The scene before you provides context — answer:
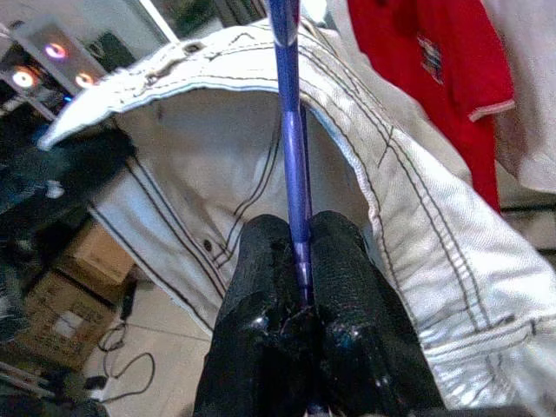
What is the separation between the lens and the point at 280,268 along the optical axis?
0.069m

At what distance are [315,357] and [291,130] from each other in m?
0.048

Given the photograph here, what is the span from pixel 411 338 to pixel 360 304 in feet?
0.037

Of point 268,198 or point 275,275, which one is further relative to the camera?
point 268,198

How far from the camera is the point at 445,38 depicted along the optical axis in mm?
523

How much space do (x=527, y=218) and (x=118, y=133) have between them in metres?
1.035

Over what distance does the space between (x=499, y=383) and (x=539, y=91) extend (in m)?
0.562

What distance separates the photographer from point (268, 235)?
0.259 ft

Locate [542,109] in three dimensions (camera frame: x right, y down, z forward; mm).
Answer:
(422, -151, 556)

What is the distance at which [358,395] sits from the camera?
53mm

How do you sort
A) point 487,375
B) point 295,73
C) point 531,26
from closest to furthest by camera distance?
point 295,73 → point 487,375 → point 531,26

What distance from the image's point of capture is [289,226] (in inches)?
3.39

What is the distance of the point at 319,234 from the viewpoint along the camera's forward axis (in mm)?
79

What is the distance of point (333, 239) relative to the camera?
0.075 m

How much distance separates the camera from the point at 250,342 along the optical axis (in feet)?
0.184

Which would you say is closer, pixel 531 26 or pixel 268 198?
pixel 268 198

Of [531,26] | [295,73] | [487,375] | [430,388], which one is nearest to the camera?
[430,388]

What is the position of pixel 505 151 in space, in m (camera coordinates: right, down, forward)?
(0.431, -0.099, 0.662)

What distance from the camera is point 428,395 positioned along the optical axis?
54mm

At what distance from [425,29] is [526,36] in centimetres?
14.0

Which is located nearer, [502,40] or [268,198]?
[268,198]

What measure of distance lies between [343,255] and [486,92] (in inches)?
21.43

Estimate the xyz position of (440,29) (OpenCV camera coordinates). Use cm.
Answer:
(24.2, -25.9, 51.8)
